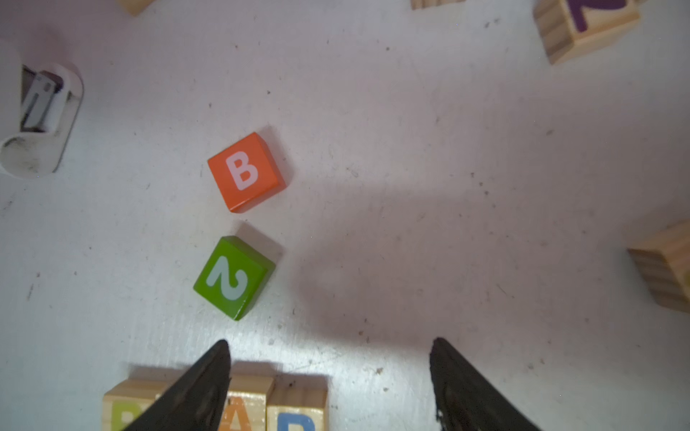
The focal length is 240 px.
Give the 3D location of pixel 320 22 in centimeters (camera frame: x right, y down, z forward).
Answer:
(-0.9, -10.9, 14.6)

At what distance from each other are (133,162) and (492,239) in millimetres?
217

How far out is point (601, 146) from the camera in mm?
132

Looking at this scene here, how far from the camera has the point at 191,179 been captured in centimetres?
14.7

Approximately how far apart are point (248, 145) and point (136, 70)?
0.315ft

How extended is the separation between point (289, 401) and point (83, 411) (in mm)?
130

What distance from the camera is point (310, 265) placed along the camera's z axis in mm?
140

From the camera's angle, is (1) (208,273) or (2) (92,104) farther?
(2) (92,104)

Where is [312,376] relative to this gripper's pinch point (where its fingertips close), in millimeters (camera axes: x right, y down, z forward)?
(-14, 35, 42)

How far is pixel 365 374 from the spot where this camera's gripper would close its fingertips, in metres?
0.054

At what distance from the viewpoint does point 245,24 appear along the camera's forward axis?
15.0 centimetres

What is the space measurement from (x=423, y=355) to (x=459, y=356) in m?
0.060

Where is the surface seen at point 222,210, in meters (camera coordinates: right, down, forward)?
(-0.068, -0.003, 0.145)

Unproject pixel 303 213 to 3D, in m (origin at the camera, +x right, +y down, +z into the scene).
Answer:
(-0.019, -0.001, 0.142)

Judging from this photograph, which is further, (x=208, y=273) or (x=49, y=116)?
(x=49, y=116)

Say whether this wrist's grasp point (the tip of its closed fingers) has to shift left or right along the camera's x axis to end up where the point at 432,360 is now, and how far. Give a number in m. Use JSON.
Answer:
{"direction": "right", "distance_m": 0.038}

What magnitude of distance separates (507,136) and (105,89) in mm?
247

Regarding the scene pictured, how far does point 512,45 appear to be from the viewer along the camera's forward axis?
13.8 cm

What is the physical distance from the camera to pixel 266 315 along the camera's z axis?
141 millimetres

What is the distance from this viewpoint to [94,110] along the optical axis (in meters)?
0.154

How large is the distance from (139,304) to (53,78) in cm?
14.1

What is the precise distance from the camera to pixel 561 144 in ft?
0.437

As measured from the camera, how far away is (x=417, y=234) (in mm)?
136

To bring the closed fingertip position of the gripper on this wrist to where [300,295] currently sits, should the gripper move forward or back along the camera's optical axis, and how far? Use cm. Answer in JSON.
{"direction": "forward", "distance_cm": 4.5}
